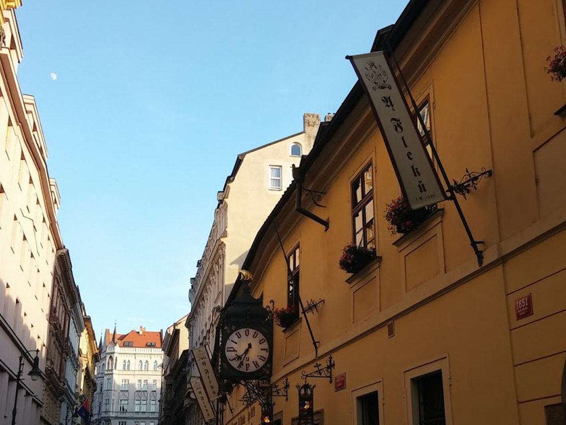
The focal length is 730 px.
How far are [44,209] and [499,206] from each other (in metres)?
34.7

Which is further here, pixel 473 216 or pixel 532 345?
pixel 473 216

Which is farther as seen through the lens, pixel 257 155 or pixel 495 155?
pixel 257 155

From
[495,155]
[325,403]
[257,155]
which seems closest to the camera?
[495,155]

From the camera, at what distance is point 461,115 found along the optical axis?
8.76 metres

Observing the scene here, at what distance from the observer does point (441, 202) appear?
29.1ft

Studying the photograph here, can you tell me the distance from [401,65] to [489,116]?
8.19 feet

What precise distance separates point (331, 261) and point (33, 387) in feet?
102

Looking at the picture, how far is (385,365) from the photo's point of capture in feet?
33.6

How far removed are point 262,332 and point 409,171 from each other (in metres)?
10.4

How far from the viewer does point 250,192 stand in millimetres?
38353

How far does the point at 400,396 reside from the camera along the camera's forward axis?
31.7 ft

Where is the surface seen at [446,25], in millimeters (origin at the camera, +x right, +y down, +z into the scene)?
(2068, -2362, 9188)

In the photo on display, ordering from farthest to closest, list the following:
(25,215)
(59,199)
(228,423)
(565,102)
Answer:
(59,199), (25,215), (228,423), (565,102)

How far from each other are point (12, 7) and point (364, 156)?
51.7 feet

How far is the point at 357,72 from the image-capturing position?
26.7ft

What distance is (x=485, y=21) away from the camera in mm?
8304

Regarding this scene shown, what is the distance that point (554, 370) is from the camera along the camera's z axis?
6432mm

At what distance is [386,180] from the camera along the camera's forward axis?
10741 millimetres

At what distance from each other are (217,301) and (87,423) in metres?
43.0

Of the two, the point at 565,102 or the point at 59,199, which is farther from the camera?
the point at 59,199

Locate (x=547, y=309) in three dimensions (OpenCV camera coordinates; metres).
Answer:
(2.41, 0.88, 6.64)

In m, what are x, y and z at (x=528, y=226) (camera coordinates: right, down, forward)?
(2.37, 0.14, 7.03)
